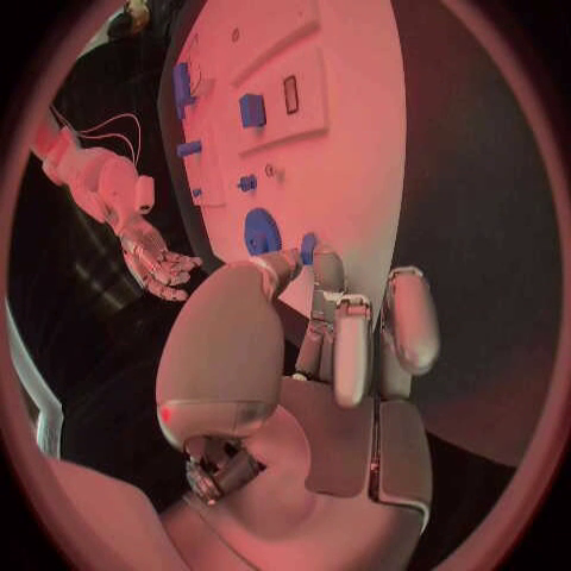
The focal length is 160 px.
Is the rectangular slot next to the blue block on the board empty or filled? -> Empty
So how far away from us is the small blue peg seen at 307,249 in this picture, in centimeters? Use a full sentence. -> The camera sees the small blue peg seen at 307,249 at a depth of 13.0 cm.
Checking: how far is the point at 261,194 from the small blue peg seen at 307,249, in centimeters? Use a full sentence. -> The distance from the point at 261,194 to the small blue peg seen at 307,249 is 8.4 cm.
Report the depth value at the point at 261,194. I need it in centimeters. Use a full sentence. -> The image puts the point at 261,194 at a depth of 17.0 cm.
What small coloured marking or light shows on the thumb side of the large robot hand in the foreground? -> A small red dot
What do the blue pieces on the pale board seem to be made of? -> Plastic
